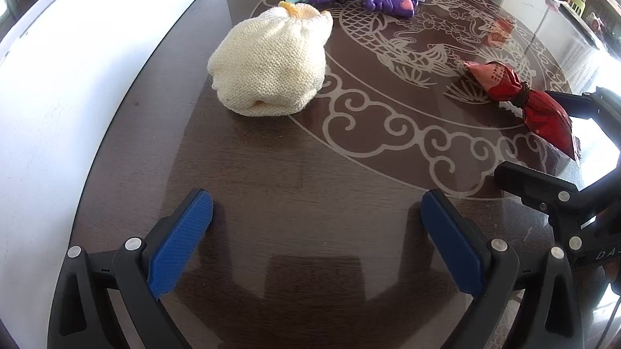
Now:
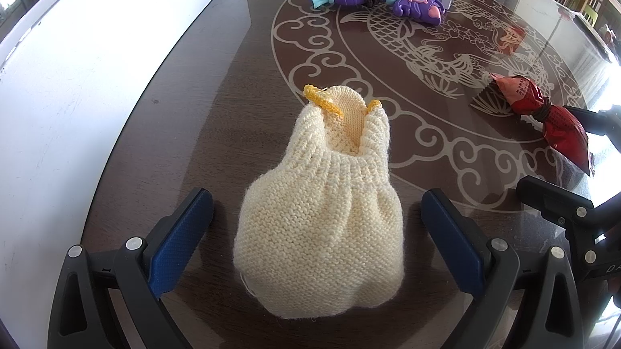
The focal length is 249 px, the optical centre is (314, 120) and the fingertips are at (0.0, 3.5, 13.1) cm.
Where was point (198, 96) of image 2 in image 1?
[176, 96]
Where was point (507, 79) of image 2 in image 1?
[481, 66]
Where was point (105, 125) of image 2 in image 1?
[89, 128]
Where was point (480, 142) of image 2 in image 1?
[454, 130]
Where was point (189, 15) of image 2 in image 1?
[169, 20]
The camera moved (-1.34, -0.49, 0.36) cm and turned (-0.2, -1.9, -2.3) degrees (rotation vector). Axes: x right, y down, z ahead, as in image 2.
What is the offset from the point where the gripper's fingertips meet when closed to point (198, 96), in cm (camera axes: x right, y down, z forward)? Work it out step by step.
Same point in image 1: (176, 96)
Lens distortion: too large to triangulate
Depth ≈ 15.8 cm
Right of the camera ≈ -8.0 cm
Down from the camera ≈ -1.7 cm
Offset = (right, down, depth) − fingertips = (-8.0, -1.7, 15.8) − (0.0, 3.5, 13.1) = (-8.0, -5.2, 2.7) cm
If I closed now, would that point be between the fingertips? no
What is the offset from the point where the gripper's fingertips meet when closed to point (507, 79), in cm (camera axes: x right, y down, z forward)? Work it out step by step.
Same point in image 1: (481, 66)
Lens distortion: too large to triangulate
Depth ≈ 13.8 cm
Right of the camera ≈ 13.9 cm
Down from the camera ≈ -3.0 cm
Offset = (right, down, depth) − fingertips = (13.9, -3.0, 13.8) − (0.0, 3.5, 13.1) = (13.9, -6.5, 0.7) cm
If I closed now, would that point be between the fingertips? no
